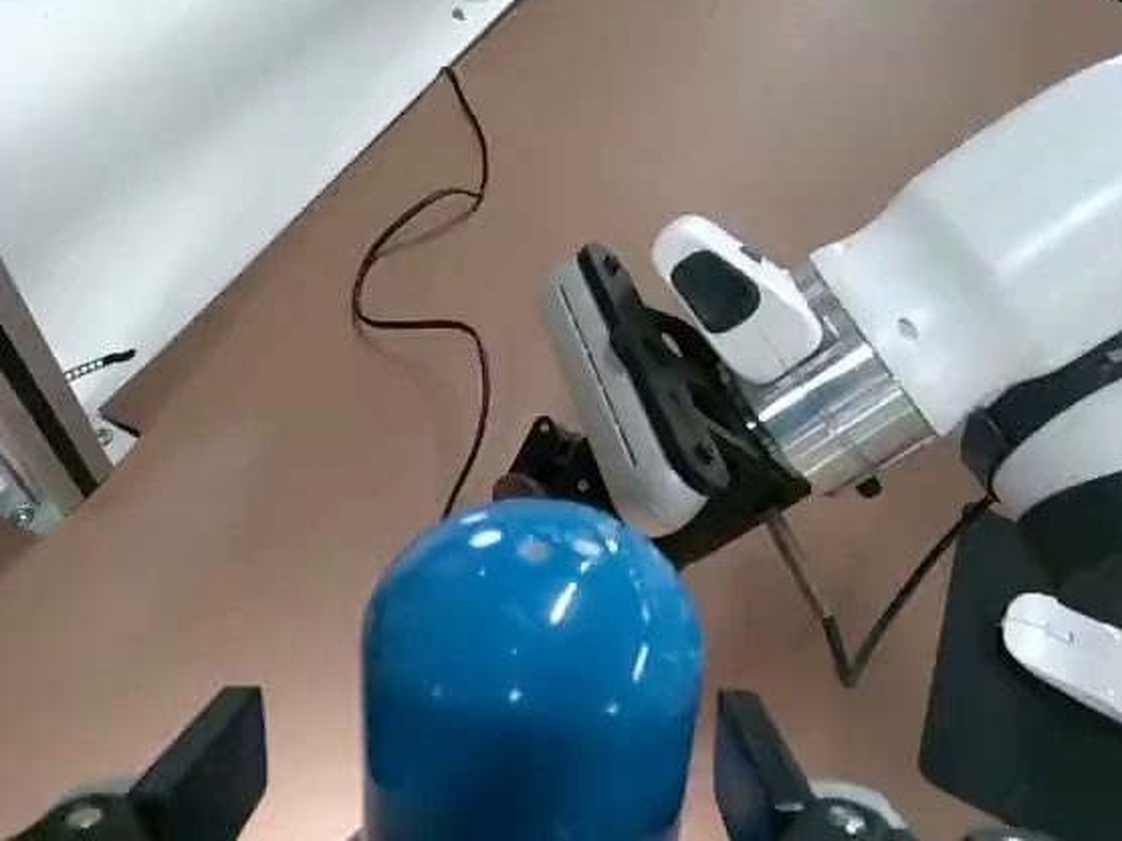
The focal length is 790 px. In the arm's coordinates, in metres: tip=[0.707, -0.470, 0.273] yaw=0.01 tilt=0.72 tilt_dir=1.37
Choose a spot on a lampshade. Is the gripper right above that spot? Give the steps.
Lampshade: pixel (533, 638)
Going straight down, the gripper lands at: (495, 702)
Gap right in the picture ≈ -0.001 m
Gap up in the picture ≈ -0.006 m (as if seen from straight overhead; perspective puts the point's pixel above the landing spot)
Picture right, in the arm's axes = (cos(yaw), sin(yaw)) = (cos(0.01), sin(0.01)) = (1.000, 0.010)
Picture up, in the arm's axes = (-sin(yaw), cos(yaw)) = (-0.010, 1.000)
Move = gap right × picture right + gap up × picture up = -0.001 × (1.000, 0.010) + (-0.006) × (-0.010, 1.000) = (-0.001, -0.006) m
Goal = tip + move = (0.707, -0.470) + (-0.001, -0.006) = (0.706, -0.476) m
Length of the move = √((-0.001)² + (-0.006)²) = 0.006 m
Lined up (within 0.02 m)? 0.006 < 0.02, so yes
